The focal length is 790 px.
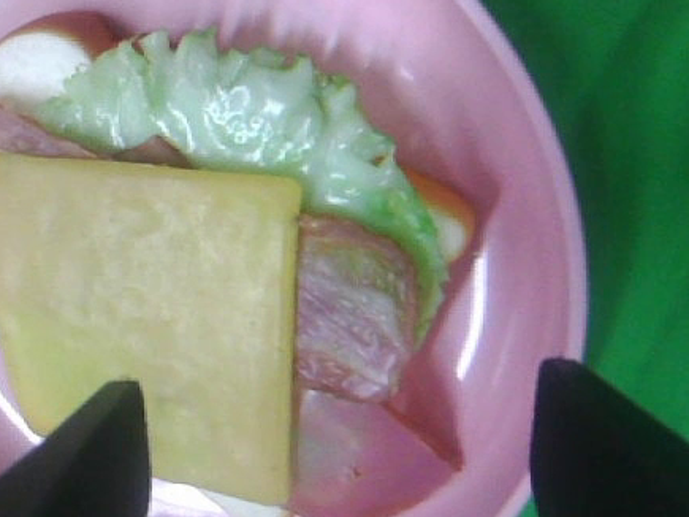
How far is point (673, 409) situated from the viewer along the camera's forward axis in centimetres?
20.8

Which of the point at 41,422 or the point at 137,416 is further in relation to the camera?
the point at 41,422

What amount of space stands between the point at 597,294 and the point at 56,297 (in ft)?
0.45

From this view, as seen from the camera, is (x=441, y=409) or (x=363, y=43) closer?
(x=363, y=43)

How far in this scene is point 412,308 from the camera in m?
0.18

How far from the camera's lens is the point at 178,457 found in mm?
214

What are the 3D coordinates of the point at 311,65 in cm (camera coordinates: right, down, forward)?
(-0.8, -4.4, 17.9)

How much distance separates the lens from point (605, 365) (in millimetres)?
208

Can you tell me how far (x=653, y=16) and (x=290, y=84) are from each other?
8.4cm

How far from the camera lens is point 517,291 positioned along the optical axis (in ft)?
0.63

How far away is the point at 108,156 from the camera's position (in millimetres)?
190

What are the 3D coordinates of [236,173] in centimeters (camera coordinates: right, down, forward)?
(-2.5, -2.0, 18.3)

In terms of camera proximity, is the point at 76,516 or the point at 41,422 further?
the point at 41,422

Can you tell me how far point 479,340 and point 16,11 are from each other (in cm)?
14.7

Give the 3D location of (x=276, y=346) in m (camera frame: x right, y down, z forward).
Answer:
(-0.017, 0.021, 0.193)

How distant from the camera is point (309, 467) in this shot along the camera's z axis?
205 mm

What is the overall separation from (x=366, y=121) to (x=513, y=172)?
3.5 cm

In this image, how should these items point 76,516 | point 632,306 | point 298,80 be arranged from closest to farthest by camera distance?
1. point 76,516
2. point 298,80
3. point 632,306

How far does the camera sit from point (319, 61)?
0.638 ft

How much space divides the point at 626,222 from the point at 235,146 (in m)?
0.10

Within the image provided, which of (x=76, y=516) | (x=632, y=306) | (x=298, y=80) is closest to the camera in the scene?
(x=76, y=516)

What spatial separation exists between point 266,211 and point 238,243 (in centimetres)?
1.1

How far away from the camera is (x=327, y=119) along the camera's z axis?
0.18m
